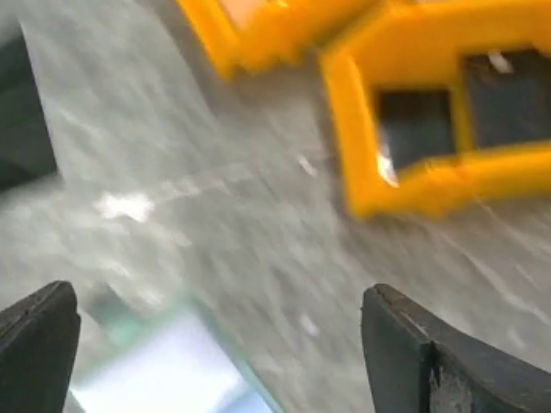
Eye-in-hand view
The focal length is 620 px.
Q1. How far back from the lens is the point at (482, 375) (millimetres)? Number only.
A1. 85

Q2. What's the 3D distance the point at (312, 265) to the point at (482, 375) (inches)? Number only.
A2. 13.1

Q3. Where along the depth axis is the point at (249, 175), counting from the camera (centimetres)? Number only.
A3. 44.1

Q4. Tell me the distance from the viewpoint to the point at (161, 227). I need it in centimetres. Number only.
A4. 42.8

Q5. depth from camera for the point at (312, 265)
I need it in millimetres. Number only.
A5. 418

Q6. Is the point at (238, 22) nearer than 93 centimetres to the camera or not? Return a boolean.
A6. True

